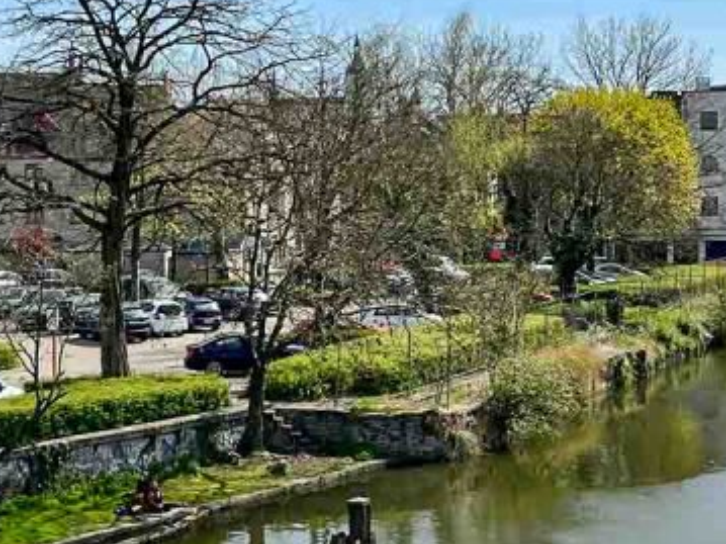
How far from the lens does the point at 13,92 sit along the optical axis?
120 feet

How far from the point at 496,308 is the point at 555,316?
388 inches

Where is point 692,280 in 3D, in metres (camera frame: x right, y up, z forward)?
(13.04, -0.33, 63.12)

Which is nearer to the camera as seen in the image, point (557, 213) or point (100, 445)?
point (100, 445)

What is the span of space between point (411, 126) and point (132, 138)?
17.8 m

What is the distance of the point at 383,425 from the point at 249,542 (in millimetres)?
7165

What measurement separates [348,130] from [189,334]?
13842 mm

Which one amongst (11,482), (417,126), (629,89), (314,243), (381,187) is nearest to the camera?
(11,482)

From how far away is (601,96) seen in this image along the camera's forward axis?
66.6m

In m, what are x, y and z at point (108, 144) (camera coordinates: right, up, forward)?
(-6.28, 3.16, 40.00)

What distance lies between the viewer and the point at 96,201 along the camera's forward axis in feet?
149

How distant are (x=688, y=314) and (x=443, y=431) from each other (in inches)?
846

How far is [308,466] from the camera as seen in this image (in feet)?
112

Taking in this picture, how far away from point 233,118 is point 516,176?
26.0m

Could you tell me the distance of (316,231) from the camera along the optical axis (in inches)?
1381

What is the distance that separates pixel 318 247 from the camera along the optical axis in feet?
115

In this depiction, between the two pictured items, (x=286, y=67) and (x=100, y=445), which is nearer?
(x=100, y=445)

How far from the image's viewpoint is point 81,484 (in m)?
30.3

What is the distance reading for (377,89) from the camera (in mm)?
50109

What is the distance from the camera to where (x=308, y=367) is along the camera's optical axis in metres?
37.5

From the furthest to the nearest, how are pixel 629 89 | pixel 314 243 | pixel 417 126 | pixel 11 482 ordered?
pixel 629 89 > pixel 417 126 > pixel 314 243 > pixel 11 482

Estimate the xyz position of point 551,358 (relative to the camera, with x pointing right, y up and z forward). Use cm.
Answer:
(473, -218, 4034)

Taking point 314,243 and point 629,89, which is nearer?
point 314,243
